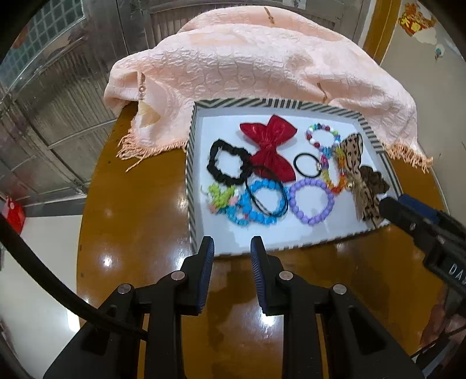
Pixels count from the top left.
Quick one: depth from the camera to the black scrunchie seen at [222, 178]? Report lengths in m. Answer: 0.222 meters
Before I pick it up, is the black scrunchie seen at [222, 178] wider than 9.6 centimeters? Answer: no
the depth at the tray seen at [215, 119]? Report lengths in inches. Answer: 10.9 inches
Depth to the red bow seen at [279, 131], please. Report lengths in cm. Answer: 24.4 centimeters
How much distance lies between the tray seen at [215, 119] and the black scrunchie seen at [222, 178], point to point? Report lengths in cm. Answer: 11.9 centimeters
